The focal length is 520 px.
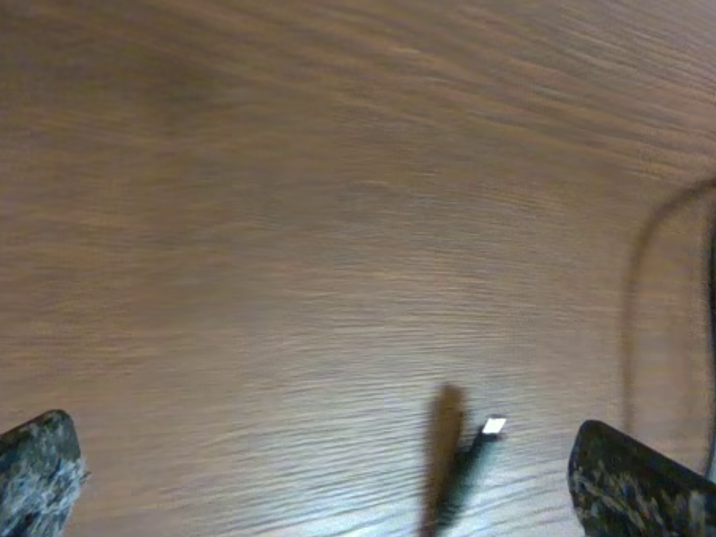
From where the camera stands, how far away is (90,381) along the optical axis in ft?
0.442

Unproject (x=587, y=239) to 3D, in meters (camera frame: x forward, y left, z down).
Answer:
(0.221, -0.097, -0.012)

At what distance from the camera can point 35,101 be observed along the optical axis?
0.122 m

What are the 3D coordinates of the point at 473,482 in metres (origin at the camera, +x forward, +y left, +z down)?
(0.203, -0.045, 0.084)

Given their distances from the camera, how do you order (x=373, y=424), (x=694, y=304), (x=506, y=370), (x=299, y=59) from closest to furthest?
(x=299, y=59), (x=373, y=424), (x=506, y=370), (x=694, y=304)

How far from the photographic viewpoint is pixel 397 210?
6.87 inches

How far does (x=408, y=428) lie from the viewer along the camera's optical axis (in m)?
0.186

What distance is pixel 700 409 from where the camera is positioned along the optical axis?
0.275m

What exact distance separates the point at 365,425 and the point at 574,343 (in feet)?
0.339

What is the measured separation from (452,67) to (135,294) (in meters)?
0.129

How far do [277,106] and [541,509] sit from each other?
197mm

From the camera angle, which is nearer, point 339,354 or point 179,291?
point 179,291

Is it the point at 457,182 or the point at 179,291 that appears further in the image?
the point at 457,182

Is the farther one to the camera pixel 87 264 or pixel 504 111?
pixel 504 111

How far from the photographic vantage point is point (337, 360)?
16.9cm

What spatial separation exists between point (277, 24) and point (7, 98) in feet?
0.245

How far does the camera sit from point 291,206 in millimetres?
157

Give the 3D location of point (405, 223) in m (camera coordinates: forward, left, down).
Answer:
(0.177, -0.016, -0.015)

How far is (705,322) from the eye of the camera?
0.269 metres

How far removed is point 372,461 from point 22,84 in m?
0.154

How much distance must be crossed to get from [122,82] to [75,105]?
0.013m

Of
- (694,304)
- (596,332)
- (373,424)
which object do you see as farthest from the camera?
(694,304)

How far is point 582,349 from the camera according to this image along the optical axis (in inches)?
8.89
